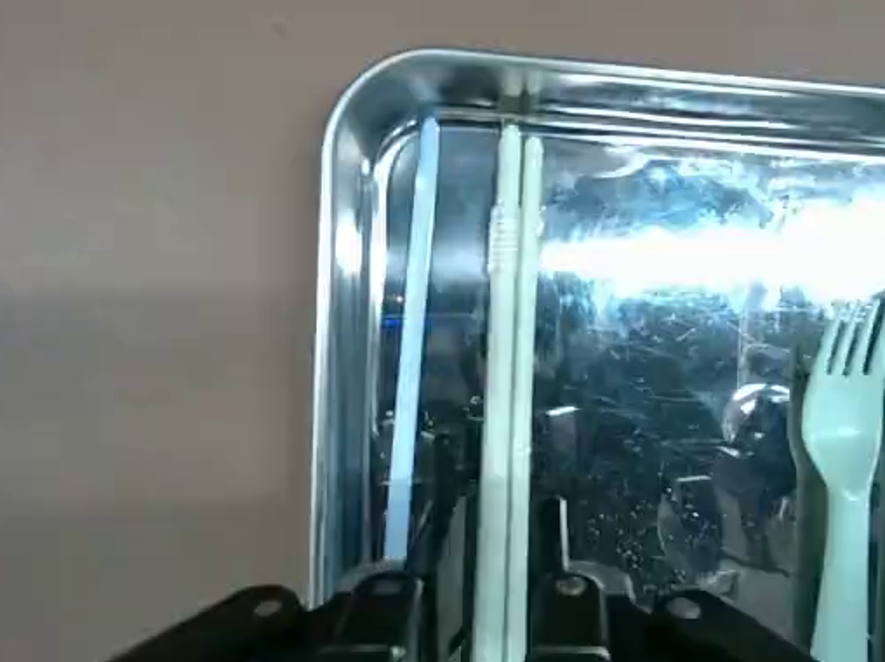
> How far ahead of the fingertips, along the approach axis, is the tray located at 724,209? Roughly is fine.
Roughly 5cm.
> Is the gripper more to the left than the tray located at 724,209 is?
yes
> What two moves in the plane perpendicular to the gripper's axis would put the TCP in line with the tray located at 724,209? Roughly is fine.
6cm to the right / 8cm up.
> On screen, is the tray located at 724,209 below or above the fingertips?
Above.
